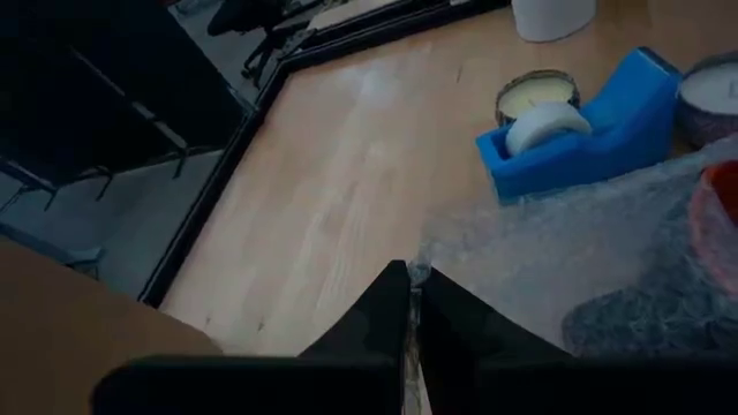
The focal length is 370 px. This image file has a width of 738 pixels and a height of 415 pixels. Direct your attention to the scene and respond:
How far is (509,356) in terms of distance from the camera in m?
0.056

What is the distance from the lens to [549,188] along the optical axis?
0.254 metres

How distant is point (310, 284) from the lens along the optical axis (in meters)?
0.327

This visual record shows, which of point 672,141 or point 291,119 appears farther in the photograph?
point 291,119

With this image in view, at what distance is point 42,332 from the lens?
0.684ft

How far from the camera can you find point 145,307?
283mm

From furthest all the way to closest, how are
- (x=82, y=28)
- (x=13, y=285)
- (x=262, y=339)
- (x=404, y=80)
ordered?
(x=82, y=28) → (x=404, y=80) → (x=262, y=339) → (x=13, y=285)

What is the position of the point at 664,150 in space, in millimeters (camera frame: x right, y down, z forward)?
(191, -39, 241)

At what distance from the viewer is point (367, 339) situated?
61 mm

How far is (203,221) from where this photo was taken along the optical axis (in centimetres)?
45.2

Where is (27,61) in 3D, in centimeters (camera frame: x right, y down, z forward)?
(-161.4, -69.7, 173.1)

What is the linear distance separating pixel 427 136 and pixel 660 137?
0.191 meters

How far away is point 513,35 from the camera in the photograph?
1.360ft

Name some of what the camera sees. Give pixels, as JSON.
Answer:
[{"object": "bubble wrap", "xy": [429, 256]}]

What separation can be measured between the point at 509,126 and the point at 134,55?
6.368ft

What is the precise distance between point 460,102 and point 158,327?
33.9 cm

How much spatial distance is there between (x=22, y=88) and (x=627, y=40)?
2525 millimetres

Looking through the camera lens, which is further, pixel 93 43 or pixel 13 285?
pixel 93 43
